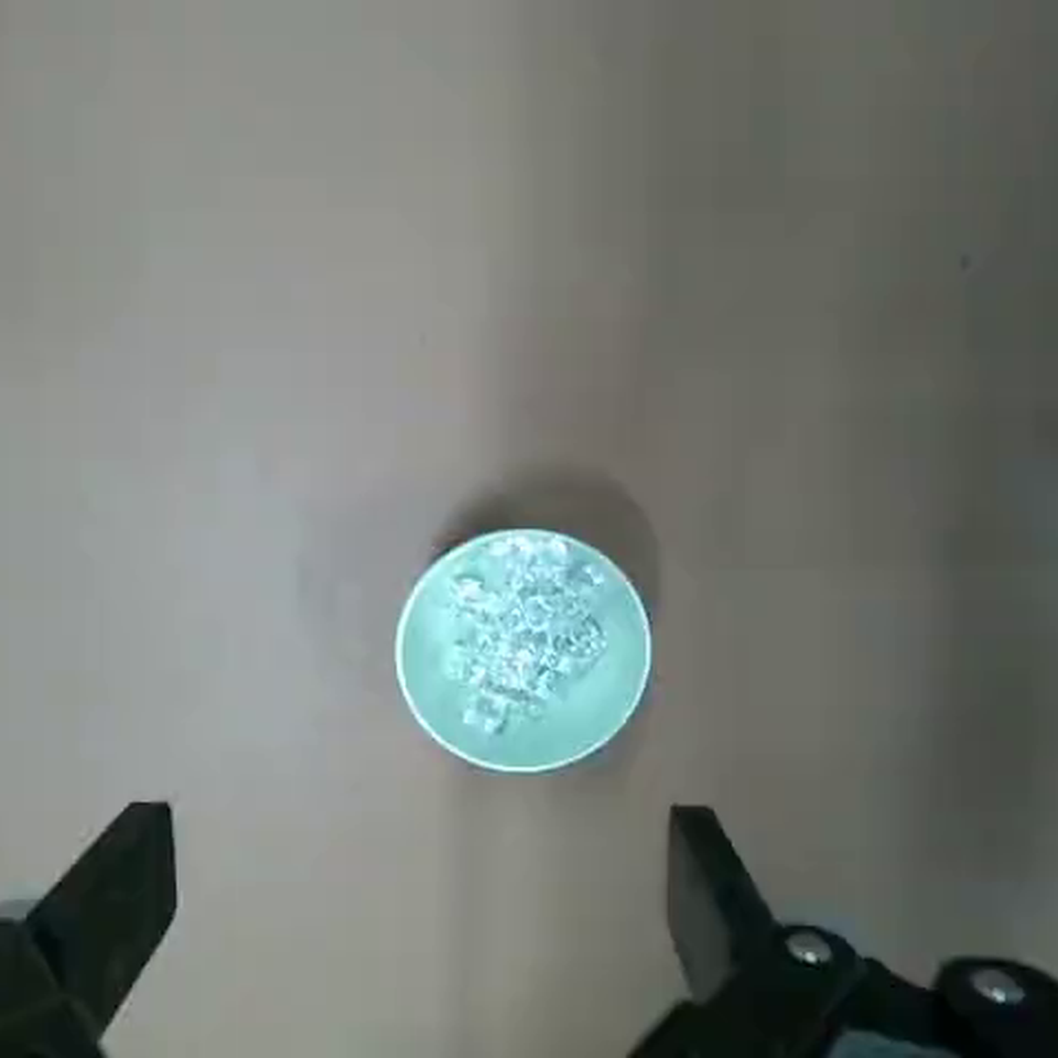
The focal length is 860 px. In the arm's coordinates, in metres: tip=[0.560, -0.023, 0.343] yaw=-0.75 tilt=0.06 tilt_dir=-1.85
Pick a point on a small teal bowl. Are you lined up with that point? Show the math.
Small teal bowl: at (602, 699)
Going straight down, the gripper lands at: (450, 524)
Offset right in the image: about 0.084 m
Offset up in the image: about -0.095 m
Image right, in the arm's axes = (cos(yaw), sin(yaw)) = (cos(-0.75), sin(-0.75)) = (0.732, -0.682)
Image up, in the arm's axes = (-sin(yaw), cos(yaw)) = (0.682, 0.732)
Move = offset right * image right + offset up * image up = 0.084 * (0.732, -0.682) + (-0.095) * (0.682, 0.732) = (-0.003, -0.127) m
Goal = tip + move = (0.560, -0.023) + (-0.003, -0.127) = (0.557, -0.150) m
Length of the move = sqrt((-0.003)^2 + (-0.127)^2) = 0.127 m
Lined up (within 0.02 m)? 0.127 >= 0.02, so no
